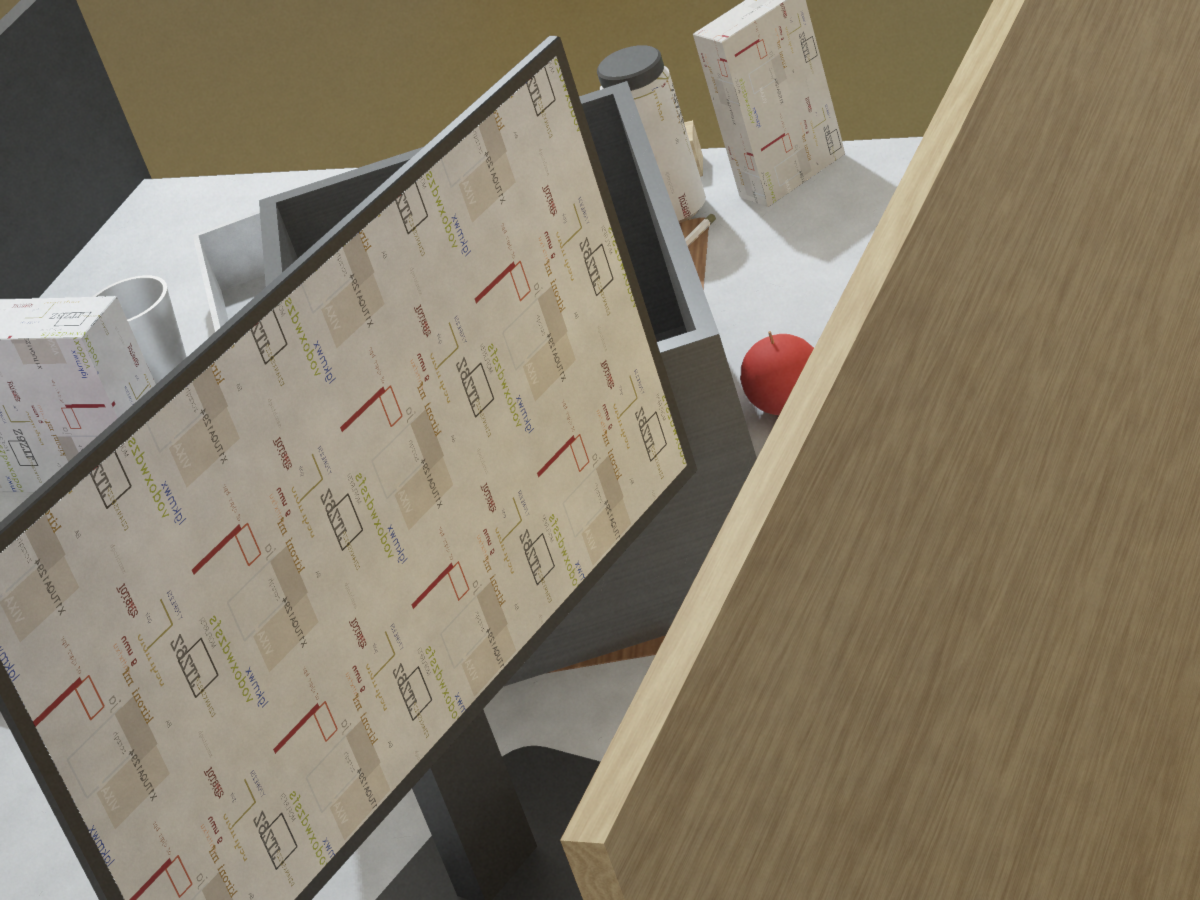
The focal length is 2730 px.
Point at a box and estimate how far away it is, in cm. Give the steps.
Pixel: (769, 96)
Edges: (716, 115), (826, 83)
Apparent size = √((826 − 716)² + (115 − 83)²) = 115 px
Physical size ≈ 10.3 cm
Distance = focal length × physical size / apparent size = 2730 × 10.3 / 115 = 244.5 cm
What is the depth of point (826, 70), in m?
4.154
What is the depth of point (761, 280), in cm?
224.7
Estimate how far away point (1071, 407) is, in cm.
170.1
